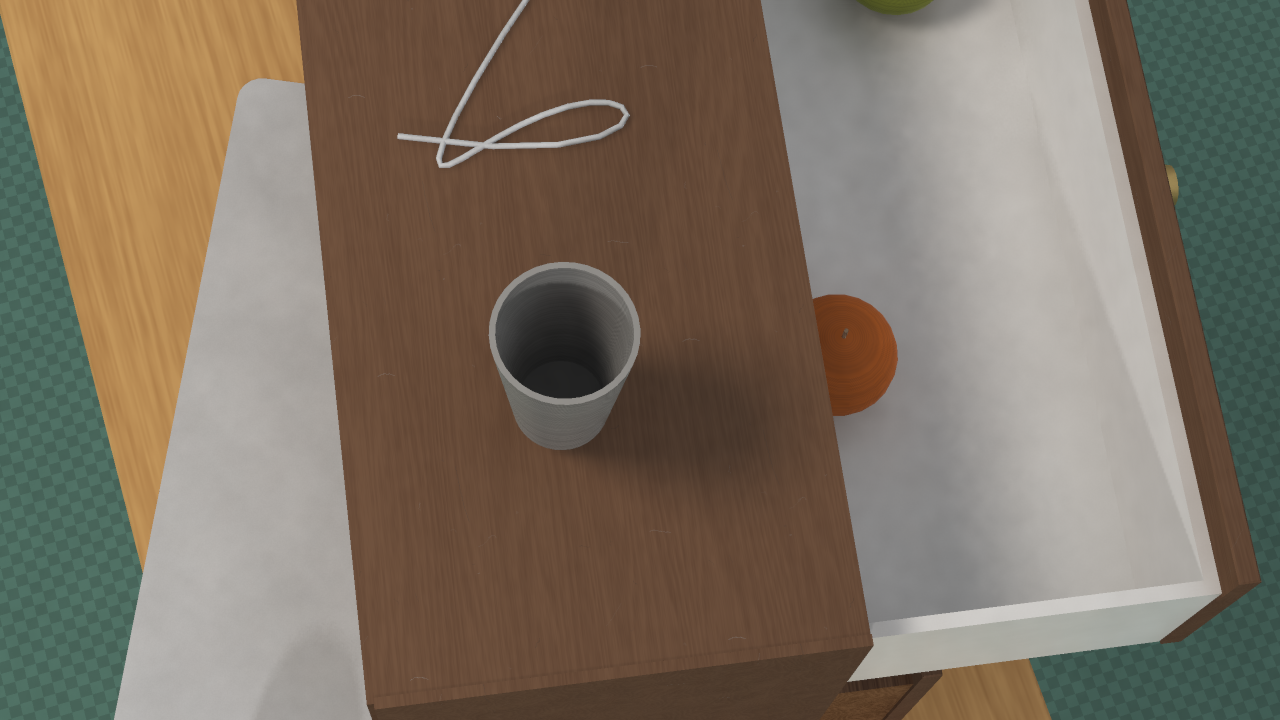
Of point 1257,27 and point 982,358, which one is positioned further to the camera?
point 1257,27

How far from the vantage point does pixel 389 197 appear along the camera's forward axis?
117.7 centimetres

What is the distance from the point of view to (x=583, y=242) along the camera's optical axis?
1.174m

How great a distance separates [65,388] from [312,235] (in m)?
0.998

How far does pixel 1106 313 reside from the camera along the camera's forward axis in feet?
4.213

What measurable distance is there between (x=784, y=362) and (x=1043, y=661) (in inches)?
51.54

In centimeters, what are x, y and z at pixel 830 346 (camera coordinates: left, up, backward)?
(-10.7, 0.8, -126.0)

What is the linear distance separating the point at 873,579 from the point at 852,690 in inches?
2.75

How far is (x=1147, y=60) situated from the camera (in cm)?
261.6

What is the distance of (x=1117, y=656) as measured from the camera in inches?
93.81

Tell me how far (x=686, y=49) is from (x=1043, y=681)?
132.6cm

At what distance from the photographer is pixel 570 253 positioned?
3.844 ft

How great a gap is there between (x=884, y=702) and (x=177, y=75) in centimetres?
64.9

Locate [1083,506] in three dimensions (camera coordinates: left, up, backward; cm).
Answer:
(-25.9, -8.6, -130.4)

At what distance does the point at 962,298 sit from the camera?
1343 mm

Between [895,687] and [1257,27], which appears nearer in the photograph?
[895,687]

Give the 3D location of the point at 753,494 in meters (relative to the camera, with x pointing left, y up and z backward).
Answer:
(-0.058, -0.068, -1.134)

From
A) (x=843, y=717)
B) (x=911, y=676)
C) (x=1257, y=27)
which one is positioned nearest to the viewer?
(x=911, y=676)

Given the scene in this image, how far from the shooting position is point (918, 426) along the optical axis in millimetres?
1315

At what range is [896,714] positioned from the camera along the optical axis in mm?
1395

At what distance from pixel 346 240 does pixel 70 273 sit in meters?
0.401

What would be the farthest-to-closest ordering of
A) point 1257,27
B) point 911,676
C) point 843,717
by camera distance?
1. point 1257,27
2. point 843,717
3. point 911,676
